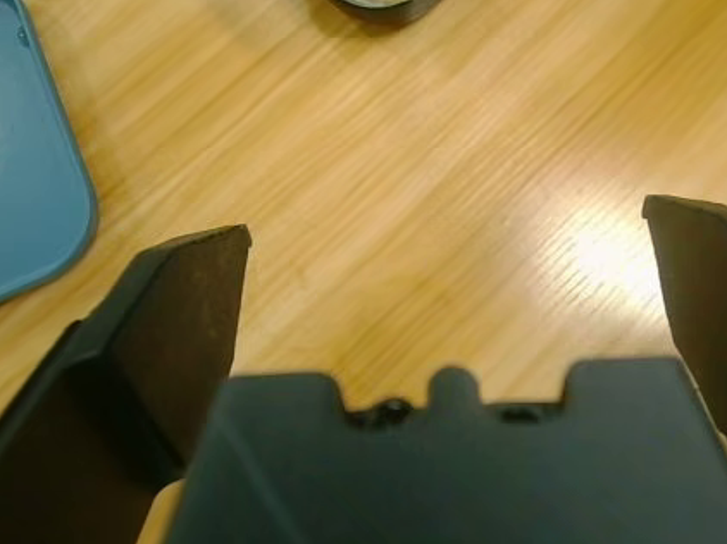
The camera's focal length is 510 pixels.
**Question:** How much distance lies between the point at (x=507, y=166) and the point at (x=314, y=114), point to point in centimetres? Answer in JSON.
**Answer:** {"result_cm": 10.2}

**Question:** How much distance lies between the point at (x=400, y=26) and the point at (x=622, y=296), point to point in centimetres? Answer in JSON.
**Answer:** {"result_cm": 18.3}

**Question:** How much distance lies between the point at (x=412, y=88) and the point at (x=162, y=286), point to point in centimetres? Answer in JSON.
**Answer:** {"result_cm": 20.7}

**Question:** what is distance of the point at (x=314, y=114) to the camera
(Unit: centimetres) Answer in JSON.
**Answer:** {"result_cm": 26.7}

